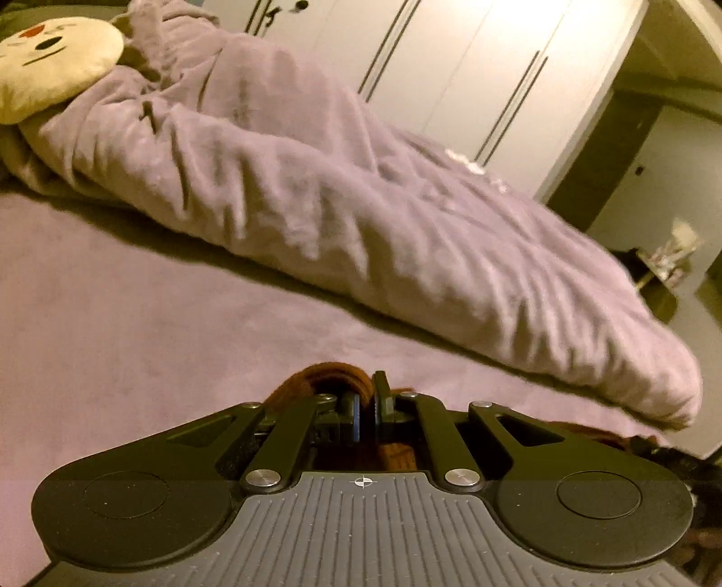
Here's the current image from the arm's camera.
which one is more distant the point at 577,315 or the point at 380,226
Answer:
the point at 577,315
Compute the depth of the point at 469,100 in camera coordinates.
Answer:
1.66 m
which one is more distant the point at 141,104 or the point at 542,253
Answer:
the point at 542,253
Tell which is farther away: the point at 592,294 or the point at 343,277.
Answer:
the point at 592,294
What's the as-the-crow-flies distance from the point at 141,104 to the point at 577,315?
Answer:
0.71 m
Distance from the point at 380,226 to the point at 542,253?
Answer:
0.29 m
